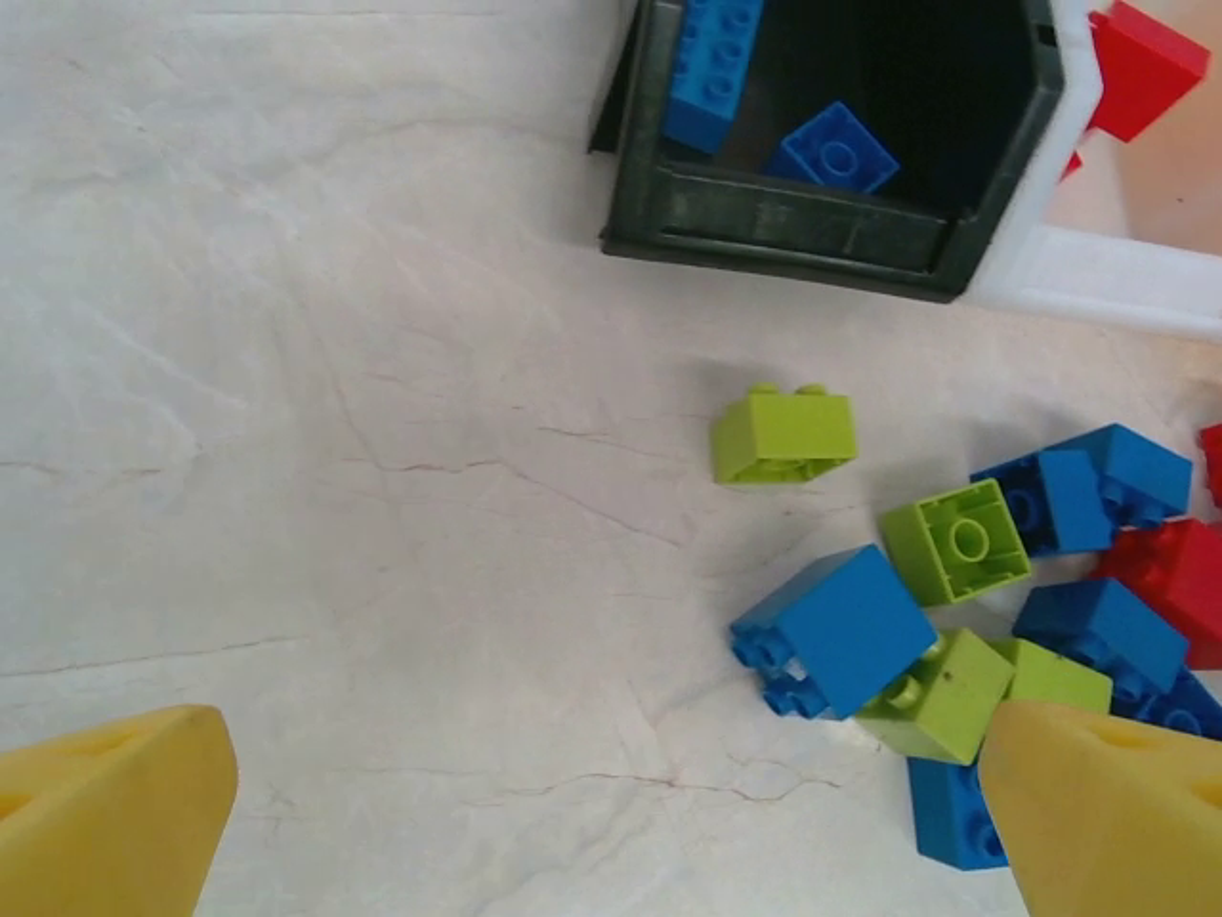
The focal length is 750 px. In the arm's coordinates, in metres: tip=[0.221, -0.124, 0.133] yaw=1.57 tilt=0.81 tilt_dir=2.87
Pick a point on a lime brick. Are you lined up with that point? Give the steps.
Lime brick: pixel (783, 434)
Going straight down, the gripper lands at: (486, 724)
Offset right in the image ≈ 0.075 m
Offset up in the image ≈ 0.077 m
Image right, in the arm's axes = (cos(yaw), sin(yaw)) = (cos(1.57), sin(1.57)) = (0.001, 1.000)
Image up, in the arm's axes = (-sin(yaw), cos(yaw)) = (-1.000, 0.001)
Move = offset right · image right + offset up · image up = 0.075 · (0.001, 1.000) + 0.077 · (-1.000, 0.001) = (-0.077, 0.075) m
New position = tip + move = (0.221, -0.124) + (-0.077, 0.075) = (0.144, -0.049) m
Distance to move = √((-0.077)² + 0.075²) = 0.107 m
Lined up (within 0.02 m)? 0.107 ≥ 0.02, so no
